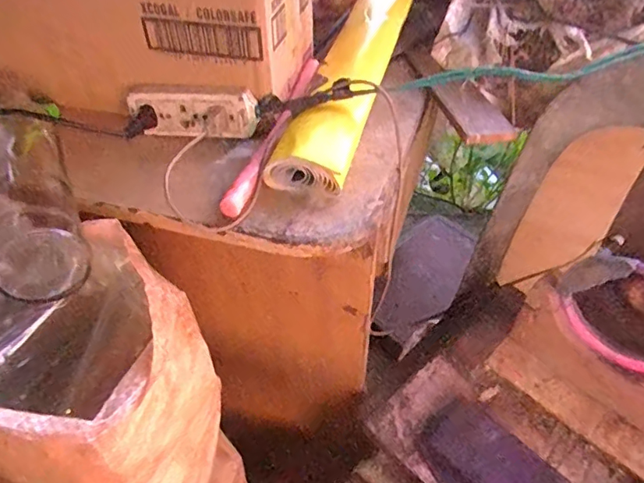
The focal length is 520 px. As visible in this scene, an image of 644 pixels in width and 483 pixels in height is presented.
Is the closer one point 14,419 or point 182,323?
point 14,419

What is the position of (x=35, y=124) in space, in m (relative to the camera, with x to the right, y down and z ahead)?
(-0.292, -0.119, 0.526)

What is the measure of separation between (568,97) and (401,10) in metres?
0.25

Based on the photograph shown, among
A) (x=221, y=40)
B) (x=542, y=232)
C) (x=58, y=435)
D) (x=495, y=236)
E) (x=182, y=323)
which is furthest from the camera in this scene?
(x=542, y=232)

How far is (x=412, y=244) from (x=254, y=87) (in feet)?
3.66

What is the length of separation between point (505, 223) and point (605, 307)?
16.2cm

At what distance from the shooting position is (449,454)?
594 millimetres

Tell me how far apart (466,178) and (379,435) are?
1192 millimetres

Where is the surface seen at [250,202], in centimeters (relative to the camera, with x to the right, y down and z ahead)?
(-6.4, -3.5, 46.7)

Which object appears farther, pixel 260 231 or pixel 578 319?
pixel 578 319

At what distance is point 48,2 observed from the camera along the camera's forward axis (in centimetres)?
57.2

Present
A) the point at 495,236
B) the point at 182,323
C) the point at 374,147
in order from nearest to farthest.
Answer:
the point at 182,323 → the point at 374,147 → the point at 495,236

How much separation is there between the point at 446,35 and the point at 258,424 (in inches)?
22.97

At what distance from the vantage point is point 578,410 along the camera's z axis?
627 mm

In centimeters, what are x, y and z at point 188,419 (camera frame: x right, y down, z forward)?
(-11.8, 15.6, 45.1)

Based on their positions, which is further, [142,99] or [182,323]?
[142,99]

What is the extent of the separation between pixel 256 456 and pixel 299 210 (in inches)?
18.03

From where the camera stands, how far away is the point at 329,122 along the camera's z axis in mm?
511

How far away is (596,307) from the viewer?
683 mm

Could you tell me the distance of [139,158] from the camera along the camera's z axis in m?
0.58

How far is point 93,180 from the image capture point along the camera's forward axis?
0.57 meters

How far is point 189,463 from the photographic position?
0.49 metres

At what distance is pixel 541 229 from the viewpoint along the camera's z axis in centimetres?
142.5
